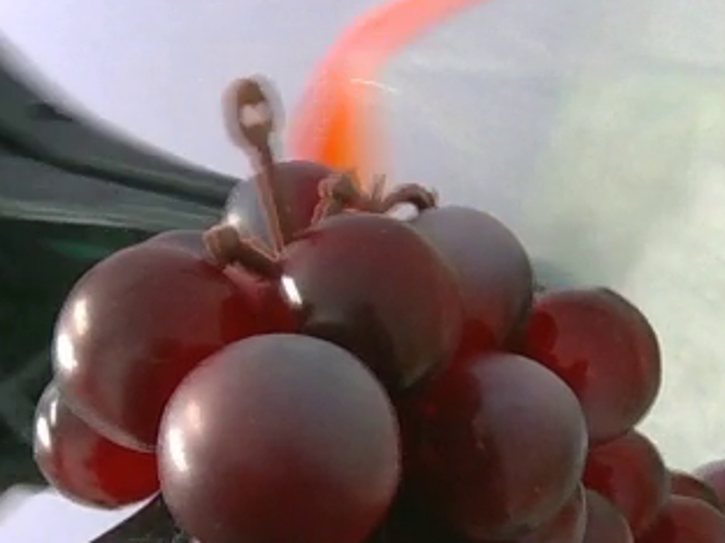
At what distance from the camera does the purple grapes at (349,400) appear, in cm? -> 8.8 cm
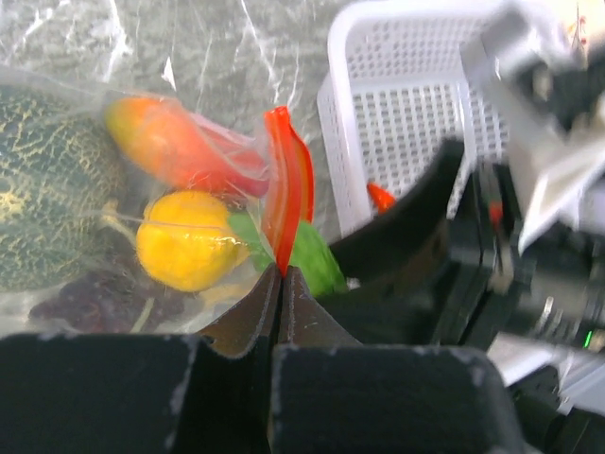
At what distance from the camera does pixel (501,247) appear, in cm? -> 13.5 cm
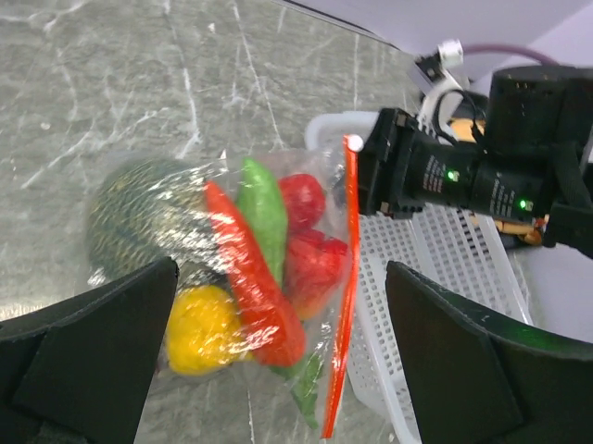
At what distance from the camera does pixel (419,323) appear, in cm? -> 11.1 cm
